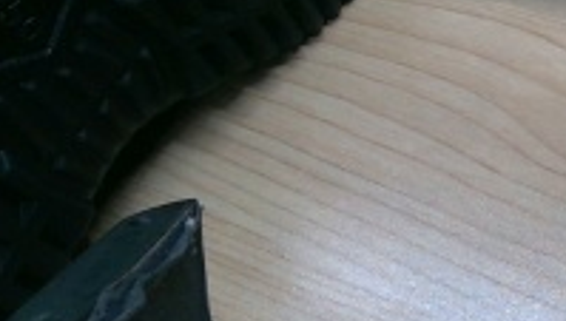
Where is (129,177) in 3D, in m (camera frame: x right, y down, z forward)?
(-0.040, 0.005, 0.174)

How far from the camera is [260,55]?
0.170m

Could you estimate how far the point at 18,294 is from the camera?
13.5 centimetres

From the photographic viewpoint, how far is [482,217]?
13.5 cm

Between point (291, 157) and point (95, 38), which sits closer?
point (95, 38)

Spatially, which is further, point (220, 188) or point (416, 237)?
point (220, 188)

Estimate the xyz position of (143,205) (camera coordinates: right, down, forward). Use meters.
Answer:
(-0.035, 0.012, 0.167)

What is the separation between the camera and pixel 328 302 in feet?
0.442

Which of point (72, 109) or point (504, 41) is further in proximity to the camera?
point (504, 41)

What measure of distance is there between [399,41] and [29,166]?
99mm

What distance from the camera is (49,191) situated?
0.138 metres

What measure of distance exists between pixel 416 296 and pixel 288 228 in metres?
0.036

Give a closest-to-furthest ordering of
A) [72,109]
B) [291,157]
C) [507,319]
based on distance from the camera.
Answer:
[507,319] < [72,109] < [291,157]

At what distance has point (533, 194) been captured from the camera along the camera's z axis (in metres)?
0.134

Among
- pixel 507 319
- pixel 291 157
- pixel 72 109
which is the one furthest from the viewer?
pixel 291 157

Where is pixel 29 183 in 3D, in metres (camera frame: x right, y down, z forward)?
(-0.049, 0.005, 0.134)

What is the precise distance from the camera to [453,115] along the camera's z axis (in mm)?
154

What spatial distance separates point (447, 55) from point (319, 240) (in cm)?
6.4

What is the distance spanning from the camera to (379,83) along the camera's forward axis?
16.7cm

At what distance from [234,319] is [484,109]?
0.079m

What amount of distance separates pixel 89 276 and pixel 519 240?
9.0 cm

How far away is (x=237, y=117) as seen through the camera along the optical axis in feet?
0.575

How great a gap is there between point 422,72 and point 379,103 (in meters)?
0.015
